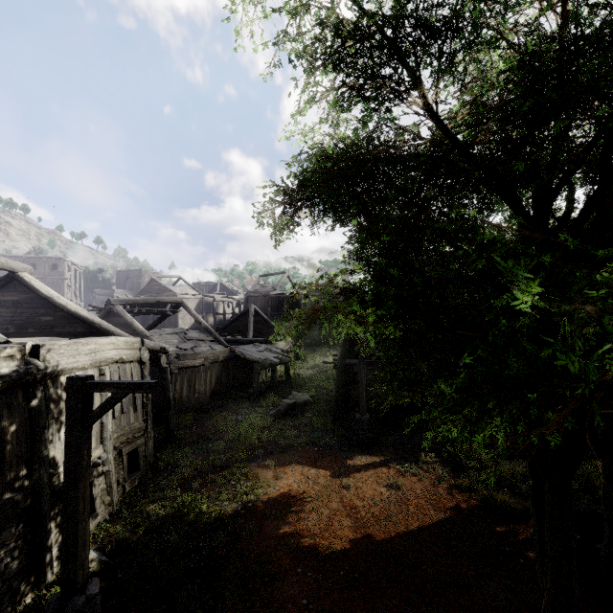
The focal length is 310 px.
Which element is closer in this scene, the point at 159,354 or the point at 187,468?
the point at 187,468

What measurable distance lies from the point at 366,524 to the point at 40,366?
29.8ft

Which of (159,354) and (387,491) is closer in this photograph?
(387,491)

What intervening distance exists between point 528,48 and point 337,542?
990 cm

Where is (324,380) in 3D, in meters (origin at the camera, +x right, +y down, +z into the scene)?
(1.38, 5.77, 23.81)

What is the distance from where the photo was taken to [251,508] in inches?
361

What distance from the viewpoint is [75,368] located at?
788 cm

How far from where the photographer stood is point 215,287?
58.7 meters

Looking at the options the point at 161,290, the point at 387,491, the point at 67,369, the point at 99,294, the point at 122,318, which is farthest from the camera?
the point at 99,294

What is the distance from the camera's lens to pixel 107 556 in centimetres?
741

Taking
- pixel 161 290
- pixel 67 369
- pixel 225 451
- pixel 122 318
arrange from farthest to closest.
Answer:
1. pixel 161 290
2. pixel 122 318
3. pixel 225 451
4. pixel 67 369

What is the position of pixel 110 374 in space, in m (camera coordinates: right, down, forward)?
(-6.01, 2.10, 9.41)

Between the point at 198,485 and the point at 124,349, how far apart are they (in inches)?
204

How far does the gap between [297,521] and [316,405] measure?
385 inches

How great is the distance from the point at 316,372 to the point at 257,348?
6504mm

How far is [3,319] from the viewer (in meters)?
11.1

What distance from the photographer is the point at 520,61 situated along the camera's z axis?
2787 millimetres

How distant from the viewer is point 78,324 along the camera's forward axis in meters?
11.2

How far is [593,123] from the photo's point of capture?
122 inches

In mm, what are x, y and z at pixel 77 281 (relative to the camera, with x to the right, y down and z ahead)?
(-34662, -3835, 46312)

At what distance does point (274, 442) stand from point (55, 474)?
26.7ft

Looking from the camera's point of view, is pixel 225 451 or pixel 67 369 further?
pixel 225 451

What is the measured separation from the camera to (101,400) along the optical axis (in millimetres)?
8891
